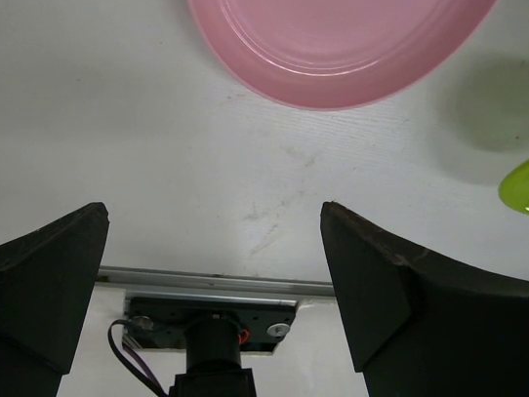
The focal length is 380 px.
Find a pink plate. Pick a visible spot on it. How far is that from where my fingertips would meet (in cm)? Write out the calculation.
Where the fingertips would meet: at (211, 210), depth: about 14.9 cm
Pink plate: at (328, 19), depth: about 25.8 cm
Ahead = object depth - fingertip depth = 25.8 - 14.9 = 10.9 cm
Right of the fingertips: about 7.5 cm
Down from the fingertips: about -11.8 cm
Total distance = sqrt(ahead^2 + right^2 + down^2) = sqrt(10.9^2 + 7.5^2 + (-11.8)^2) = 17.7 cm
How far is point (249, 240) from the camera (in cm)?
38.7
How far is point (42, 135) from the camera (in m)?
0.298
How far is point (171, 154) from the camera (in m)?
0.317
